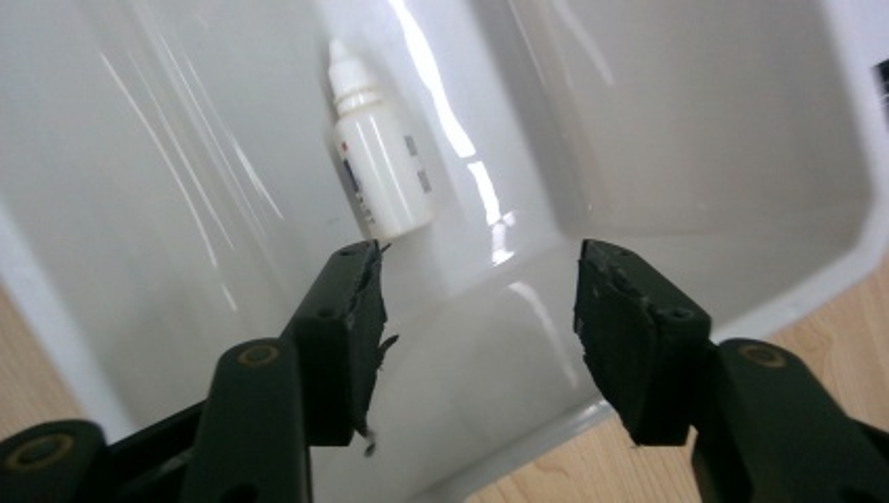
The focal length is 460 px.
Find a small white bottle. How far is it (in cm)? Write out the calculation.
Position in the image: (378, 166)
Edges: (340, 40), (402, 234)
Size in pixels = √((402 - 340)² + (234 - 40)²) = 204 px
True size ≈ 8.7 cm
Depth = focal length × true size / size in pixels = 460 × 8.7 / 204 = 19.6 cm
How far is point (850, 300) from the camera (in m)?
0.26
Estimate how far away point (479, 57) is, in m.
0.21
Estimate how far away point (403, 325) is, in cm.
21.4
